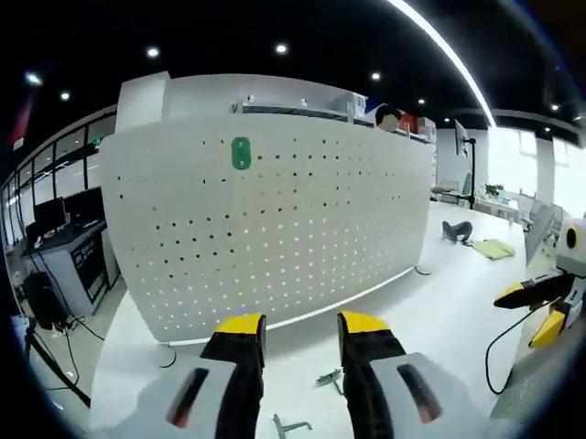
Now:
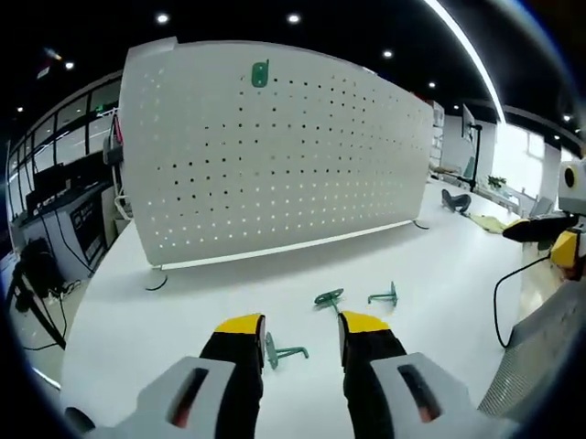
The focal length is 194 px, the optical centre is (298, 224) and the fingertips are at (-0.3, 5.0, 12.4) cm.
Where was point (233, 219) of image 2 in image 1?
[229, 293]
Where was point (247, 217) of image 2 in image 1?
[243, 290]
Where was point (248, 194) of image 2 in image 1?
[241, 268]
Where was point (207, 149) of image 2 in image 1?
[192, 227]
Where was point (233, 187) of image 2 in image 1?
[225, 264]
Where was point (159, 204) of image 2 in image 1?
[152, 281]
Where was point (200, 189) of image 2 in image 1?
[191, 267]
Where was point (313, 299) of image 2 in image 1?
[315, 379]
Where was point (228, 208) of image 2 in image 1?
[222, 284]
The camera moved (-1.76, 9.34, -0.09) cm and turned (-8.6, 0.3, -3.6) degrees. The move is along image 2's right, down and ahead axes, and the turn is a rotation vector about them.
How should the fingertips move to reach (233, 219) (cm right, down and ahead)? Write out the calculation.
In image 1: (229, 293)
Lens distortion: too large to triangulate
Depth by eye ≈ 31.0 cm
Right of the camera ≈ -10.6 cm
Down from the camera ≈ -0.7 cm
Offset = (right, down, depth) - fingertips = (-10.6, -0.7, 31.0) - (-0.3, 5.0, 12.4) = (-10.3, -5.7, 18.6) cm
Would the fingertips close on that exact spot? no
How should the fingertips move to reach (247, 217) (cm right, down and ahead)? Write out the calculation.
In image 1: (243, 290)
Lens distortion: too large to triangulate
Depth by eye ≈ 31.8 cm
Right of the camera = (x - centre x) · depth / focal length = (247 - 298) · 31.8 / 194 = -8.4 cm
Down from the camera = (y - centre y) · depth / focal length = (217 - 224) · 31.8 / 194 = -1.1 cm
Offset = (right, down, depth) - fingertips = (-8.4, -1.1, 31.8) - (-0.3, 5.0, 12.4) = (-8.1, -6.1, 19.4) cm
Would the fingertips close on that exact spot? no
